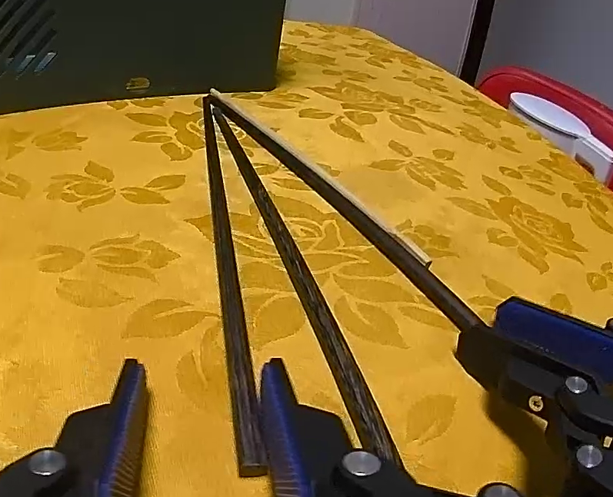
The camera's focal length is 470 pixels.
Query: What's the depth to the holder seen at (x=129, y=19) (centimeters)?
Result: around 25.7 cm
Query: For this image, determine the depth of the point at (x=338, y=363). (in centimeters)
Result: around 14.5 cm
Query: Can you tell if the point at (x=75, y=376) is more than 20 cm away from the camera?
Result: no
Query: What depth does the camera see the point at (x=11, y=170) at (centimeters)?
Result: around 19.9 cm
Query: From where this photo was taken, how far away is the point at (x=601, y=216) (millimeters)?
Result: around 298 mm
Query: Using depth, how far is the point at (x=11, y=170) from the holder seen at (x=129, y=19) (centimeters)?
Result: around 12.6 cm
